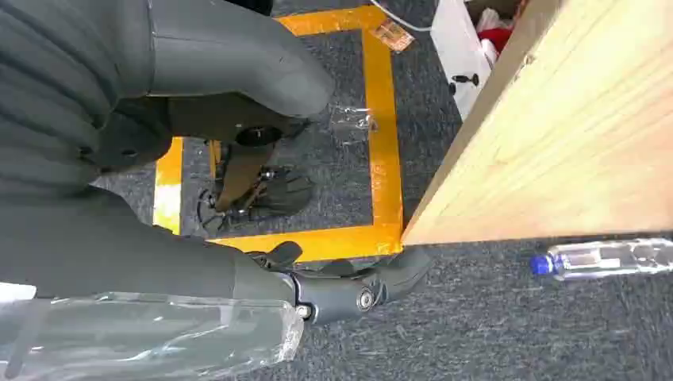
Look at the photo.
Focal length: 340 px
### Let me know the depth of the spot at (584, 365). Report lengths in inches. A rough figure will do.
24

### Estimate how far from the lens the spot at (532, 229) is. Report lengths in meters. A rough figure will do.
0.56

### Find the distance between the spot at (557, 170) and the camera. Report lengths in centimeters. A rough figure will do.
24

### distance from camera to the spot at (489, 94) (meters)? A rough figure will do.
0.15

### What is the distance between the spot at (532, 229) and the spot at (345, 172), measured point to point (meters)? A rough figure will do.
0.36

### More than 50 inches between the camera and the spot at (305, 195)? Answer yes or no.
no

